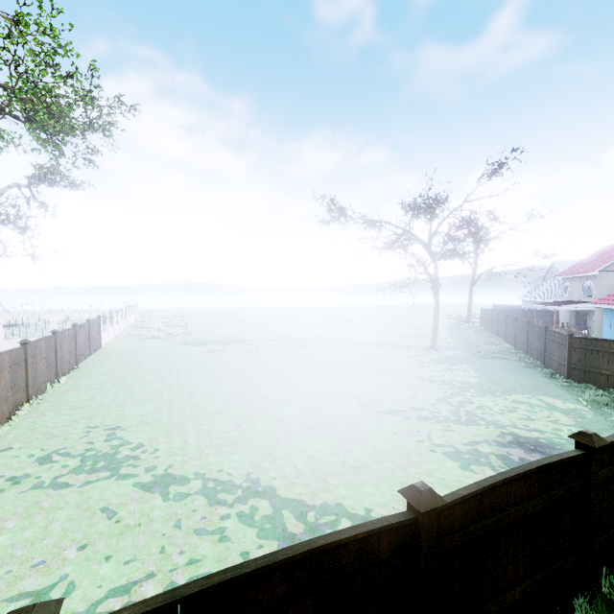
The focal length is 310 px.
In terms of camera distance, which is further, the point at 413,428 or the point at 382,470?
the point at 413,428

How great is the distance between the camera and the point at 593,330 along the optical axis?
28.3m

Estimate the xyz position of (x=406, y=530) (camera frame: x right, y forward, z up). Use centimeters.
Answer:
(96, 298, -216)

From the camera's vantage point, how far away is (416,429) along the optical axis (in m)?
10.1

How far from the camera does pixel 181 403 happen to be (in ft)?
40.4

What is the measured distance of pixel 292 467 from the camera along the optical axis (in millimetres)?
7871

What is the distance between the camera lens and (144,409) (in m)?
11.7

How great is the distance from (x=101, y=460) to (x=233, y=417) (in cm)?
398

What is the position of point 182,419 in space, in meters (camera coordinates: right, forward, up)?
(-4.36, 10.77, -3.95)

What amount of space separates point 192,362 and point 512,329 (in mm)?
25078

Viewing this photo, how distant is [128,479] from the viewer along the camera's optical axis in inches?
290

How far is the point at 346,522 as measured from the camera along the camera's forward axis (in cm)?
602

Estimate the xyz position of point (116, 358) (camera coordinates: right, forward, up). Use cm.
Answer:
(-1268, 2044, -342)

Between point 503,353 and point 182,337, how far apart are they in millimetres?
28111

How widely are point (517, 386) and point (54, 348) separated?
22.5 meters

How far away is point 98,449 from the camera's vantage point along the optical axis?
8727mm

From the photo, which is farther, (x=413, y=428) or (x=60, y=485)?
(x=413, y=428)

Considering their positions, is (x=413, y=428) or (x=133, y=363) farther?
(x=133, y=363)

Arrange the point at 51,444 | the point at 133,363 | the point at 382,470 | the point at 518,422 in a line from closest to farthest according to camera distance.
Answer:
1. the point at 382,470
2. the point at 51,444
3. the point at 518,422
4. the point at 133,363

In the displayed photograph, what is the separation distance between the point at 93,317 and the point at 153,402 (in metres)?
45.2

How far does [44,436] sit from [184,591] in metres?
10.5

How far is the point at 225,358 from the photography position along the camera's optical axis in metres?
20.6

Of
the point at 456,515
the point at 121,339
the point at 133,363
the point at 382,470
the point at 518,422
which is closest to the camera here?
the point at 456,515
